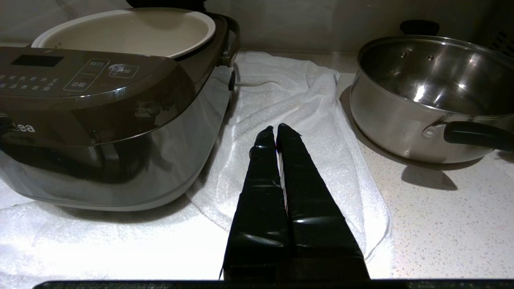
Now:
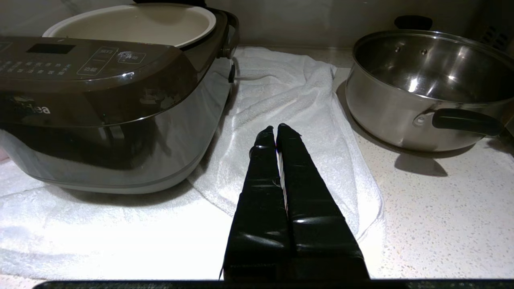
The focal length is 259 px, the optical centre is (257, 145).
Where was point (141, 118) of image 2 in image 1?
[136, 135]
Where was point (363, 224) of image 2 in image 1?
[370, 243]
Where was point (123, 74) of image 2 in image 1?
[114, 90]
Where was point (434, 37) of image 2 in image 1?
[443, 43]
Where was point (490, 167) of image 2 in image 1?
[502, 180]
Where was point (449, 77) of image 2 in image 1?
[459, 85]
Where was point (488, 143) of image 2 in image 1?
[498, 153]
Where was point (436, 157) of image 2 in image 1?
[445, 169]
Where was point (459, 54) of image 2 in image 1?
[470, 62]
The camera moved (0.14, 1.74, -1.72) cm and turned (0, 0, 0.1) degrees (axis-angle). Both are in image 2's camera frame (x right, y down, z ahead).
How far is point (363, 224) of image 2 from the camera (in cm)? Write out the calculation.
Same point in image 1: (370, 243)
Lens distortion: small
Without the rotation = (370, 243) rotated by (0, 0, -0.1) degrees = (370, 243)
Parallax in y = 243 - 224 = 19 px
Pixels from centre = 243 - 145 = 98 px
Depth = (focal length * move down - pixels from centre * move ahead) / parallax = (259 * 1.74 - 98 * (-1.72)) / 19 = (450.66 - (-168.56)) / 19 = 619.22 / 19 = 32.6 cm
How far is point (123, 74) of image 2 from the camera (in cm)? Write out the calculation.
Same point in image 1: (114, 90)
Lens distortion: small
Without the rotation = (114, 90) rotated by (0, 0, -0.1) degrees = (114, 90)
Parallax in y = 90 - 74 = 16 px
Pixels from centre = 90 - 145 = -55 px
Depth = (focal length * move down - pixels from centre * move ahead) / parallax = (259 * 1.74 - (-55) * (-1.72)) / 16 = (450.66 - 94.6) / 16 = 356.06 / 16 = 22.3 cm
